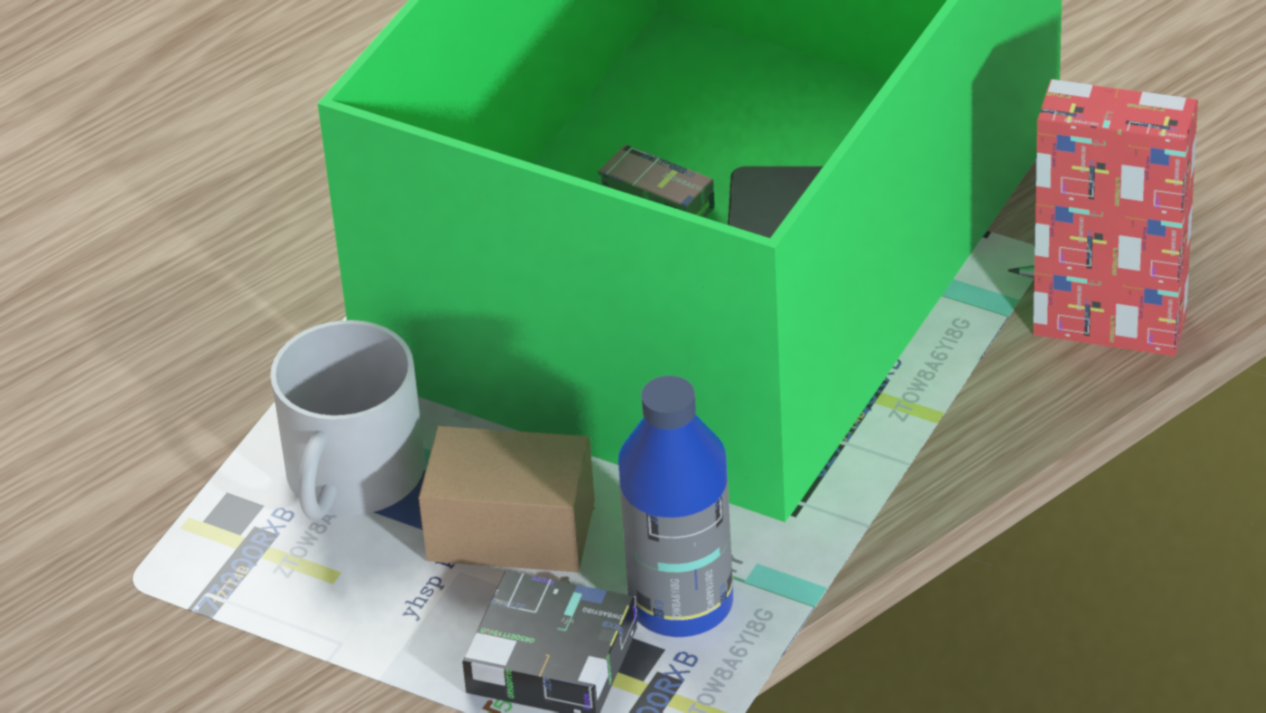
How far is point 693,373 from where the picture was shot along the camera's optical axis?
7.984 ft

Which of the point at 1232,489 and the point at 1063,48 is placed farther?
the point at 1232,489

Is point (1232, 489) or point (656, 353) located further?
point (1232, 489)

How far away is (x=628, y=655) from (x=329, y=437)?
0.222 m

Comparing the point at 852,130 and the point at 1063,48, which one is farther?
the point at 1063,48

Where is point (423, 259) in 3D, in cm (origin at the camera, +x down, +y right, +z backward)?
(-5.8, -12.5, -248.7)

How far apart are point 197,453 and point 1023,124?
0.567 meters

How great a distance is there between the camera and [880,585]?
8.023 feet

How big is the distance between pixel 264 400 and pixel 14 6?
0.448 metres

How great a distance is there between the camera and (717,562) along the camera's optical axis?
2390 mm

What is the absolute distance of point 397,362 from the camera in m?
2.510

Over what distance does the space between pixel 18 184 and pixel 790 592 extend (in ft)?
2.078

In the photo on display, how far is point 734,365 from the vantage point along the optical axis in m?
2.411

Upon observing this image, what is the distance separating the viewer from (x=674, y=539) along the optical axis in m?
2.362

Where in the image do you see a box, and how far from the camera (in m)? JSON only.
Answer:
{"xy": [507, 499], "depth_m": 2.429}

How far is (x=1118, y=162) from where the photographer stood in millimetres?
2472

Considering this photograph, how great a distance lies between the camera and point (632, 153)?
8.819ft

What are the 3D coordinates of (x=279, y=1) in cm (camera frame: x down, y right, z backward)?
(-24.4, -24.3, -286.8)
